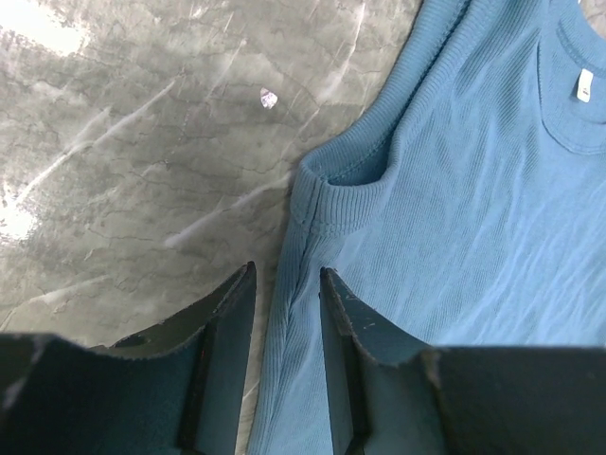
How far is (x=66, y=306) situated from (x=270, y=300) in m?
0.079

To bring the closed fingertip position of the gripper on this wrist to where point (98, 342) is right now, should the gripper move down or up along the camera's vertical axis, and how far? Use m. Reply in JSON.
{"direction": "down", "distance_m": 0.025}

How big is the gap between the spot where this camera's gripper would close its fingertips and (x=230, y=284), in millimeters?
34

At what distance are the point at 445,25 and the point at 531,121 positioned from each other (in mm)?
80

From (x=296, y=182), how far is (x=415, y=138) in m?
0.062

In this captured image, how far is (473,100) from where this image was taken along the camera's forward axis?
0.584ft

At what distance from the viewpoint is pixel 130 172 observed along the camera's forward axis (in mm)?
125

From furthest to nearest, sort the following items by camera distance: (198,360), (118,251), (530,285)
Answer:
(530,285) → (118,251) → (198,360)

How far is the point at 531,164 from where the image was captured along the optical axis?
0.212m

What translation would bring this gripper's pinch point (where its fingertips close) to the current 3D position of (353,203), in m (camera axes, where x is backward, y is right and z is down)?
(-0.001, 0.027, -0.028)

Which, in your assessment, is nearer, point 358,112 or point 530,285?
point 358,112

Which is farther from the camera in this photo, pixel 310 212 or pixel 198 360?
pixel 310 212

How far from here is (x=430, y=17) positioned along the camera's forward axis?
0.504 feet

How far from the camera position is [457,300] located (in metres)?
0.227

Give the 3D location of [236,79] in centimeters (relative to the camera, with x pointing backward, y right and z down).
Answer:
(-13.0, -2.3, -5.3)

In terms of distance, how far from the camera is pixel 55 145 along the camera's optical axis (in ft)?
0.370

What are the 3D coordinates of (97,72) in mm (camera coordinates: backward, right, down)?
(-111, -62, -48)

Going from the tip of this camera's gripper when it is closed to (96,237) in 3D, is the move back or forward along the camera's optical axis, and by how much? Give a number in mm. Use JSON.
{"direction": "back", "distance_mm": 23}

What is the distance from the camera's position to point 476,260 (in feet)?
0.727

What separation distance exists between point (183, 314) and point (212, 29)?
9.2 cm

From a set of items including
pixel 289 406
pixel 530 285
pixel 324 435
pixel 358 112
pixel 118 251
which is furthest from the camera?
pixel 530 285

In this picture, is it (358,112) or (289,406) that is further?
(289,406)

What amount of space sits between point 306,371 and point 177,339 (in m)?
0.120

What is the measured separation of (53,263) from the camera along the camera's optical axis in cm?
12.3

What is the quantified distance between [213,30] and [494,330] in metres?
0.253

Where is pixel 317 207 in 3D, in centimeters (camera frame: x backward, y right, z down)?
(-14.7, 0.6, -0.9)

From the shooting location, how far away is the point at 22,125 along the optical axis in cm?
10.8
